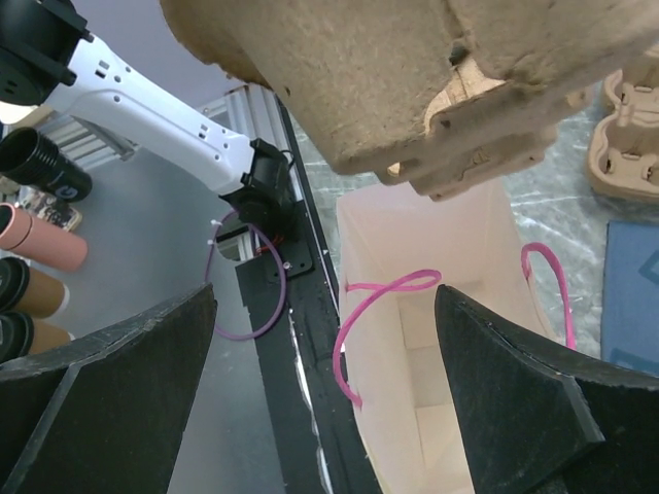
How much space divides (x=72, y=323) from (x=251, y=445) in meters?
0.364

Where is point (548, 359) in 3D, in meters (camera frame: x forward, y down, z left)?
(0.080, 0.023, -0.042)

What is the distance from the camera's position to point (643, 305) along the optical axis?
0.451 m

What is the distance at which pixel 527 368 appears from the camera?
76mm

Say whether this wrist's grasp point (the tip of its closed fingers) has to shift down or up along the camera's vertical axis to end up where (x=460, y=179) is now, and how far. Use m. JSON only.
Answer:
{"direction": "up", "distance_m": 0.046}

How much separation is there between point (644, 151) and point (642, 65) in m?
0.119

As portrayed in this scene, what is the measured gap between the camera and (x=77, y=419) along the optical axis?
0.072m

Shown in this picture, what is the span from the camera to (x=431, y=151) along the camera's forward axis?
0.275 feet

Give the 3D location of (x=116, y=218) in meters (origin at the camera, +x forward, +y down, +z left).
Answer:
(0.700, -0.046, 0.384)

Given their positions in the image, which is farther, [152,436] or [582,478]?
[152,436]

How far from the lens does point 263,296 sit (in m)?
0.571

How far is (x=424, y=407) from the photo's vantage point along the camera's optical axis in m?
0.471

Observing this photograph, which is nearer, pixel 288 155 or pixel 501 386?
pixel 501 386

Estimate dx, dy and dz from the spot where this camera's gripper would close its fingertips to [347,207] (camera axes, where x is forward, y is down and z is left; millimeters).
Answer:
(147, -46, -13)

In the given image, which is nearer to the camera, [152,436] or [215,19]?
[215,19]

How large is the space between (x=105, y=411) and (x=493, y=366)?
84mm

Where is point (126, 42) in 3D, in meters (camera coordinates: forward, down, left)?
(0.612, -0.309, 0.323)

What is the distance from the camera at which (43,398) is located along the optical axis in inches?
2.53

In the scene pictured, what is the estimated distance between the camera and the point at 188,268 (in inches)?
24.55

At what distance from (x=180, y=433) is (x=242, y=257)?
49.4 centimetres

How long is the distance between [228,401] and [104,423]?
48.8 centimetres

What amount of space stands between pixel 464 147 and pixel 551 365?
0.156ft

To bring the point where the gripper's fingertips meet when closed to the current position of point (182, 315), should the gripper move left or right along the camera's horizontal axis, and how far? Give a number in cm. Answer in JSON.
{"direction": "left", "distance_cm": 4.1}

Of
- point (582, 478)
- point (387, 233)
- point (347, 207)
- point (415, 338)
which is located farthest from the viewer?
point (415, 338)

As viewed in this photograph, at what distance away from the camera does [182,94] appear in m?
0.723

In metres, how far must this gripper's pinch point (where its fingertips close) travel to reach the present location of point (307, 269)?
0.419

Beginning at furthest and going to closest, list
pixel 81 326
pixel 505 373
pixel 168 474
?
pixel 81 326
pixel 168 474
pixel 505 373
